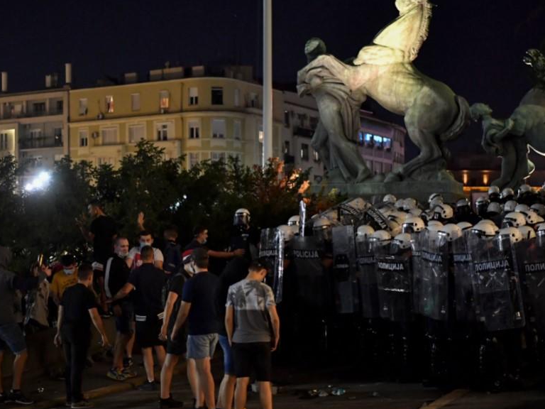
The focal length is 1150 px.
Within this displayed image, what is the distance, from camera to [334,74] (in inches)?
968

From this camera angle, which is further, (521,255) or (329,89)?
(329,89)

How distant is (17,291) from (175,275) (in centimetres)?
285

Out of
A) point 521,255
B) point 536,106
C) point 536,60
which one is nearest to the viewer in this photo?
point 521,255

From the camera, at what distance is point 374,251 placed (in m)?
14.9

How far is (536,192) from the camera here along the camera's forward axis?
21373 millimetres

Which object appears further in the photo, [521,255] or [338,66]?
[338,66]

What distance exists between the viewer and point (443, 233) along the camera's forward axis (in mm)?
13779

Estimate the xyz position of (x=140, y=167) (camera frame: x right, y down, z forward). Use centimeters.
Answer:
(-239, -68, 2085)

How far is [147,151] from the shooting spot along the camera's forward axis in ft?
70.5

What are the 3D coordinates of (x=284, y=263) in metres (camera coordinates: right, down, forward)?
(0.16, 0.80, 15.74)

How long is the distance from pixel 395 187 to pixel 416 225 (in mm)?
9129

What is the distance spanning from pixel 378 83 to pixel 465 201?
5.59 m

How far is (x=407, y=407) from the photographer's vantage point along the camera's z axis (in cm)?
1282

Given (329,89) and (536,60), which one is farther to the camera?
(329,89)

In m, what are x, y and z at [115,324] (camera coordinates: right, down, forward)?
(-2.29, 1.75, 16.72)

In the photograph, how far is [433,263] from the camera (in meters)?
13.8

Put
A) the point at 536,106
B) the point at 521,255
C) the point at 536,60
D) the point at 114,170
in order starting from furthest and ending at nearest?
1. the point at 536,106
2. the point at 114,170
3. the point at 536,60
4. the point at 521,255

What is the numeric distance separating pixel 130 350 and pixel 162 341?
6.57 feet

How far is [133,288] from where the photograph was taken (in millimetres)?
14223

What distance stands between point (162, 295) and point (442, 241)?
3.48 m

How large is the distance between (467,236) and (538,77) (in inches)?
214

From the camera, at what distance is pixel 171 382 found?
14.8m
